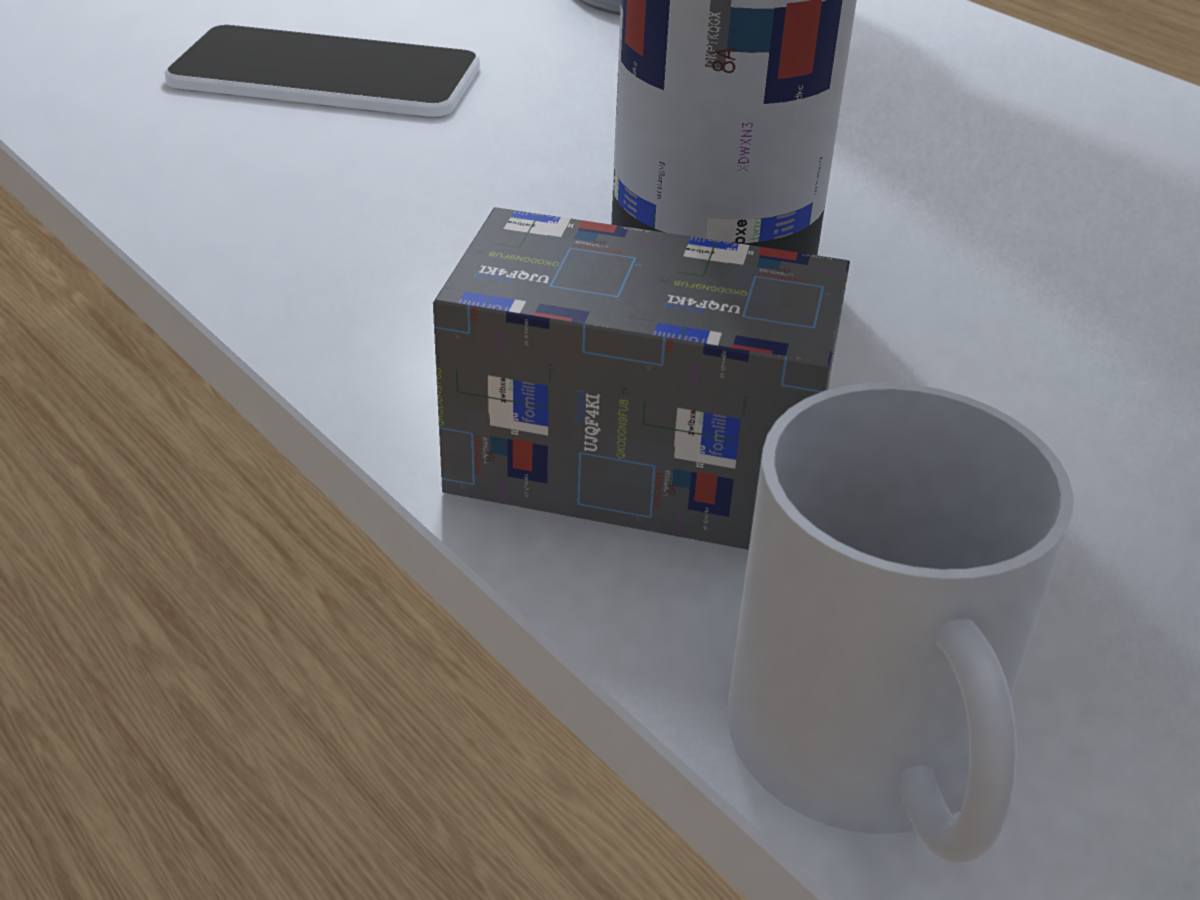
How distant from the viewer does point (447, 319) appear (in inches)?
16.63

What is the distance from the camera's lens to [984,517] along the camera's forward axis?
1.220 ft

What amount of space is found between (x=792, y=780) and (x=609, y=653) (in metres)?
0.074

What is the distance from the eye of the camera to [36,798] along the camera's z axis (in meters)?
1.196

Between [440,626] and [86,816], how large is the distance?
1.217ft

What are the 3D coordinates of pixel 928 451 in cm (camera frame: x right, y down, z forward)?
(9.0, 0.0, 37.3)

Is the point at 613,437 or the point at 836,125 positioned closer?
the point at 613,437

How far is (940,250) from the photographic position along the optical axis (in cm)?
61.1

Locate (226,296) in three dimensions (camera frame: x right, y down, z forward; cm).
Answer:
(-15.4, -6.3, 56.1)

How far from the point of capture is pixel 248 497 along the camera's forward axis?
152.1 centimetres

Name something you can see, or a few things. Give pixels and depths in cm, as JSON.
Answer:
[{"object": "box", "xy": [625, 369], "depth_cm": 41.8}]

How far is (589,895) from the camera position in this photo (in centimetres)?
113.9

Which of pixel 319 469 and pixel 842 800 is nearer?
pixel 842 800

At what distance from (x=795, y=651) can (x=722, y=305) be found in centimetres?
12.7

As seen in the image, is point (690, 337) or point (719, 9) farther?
point (719, 9)

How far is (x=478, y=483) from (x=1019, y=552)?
0.183 meters

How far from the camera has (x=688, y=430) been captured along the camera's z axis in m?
0.426

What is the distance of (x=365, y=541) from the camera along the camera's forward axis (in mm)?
1471
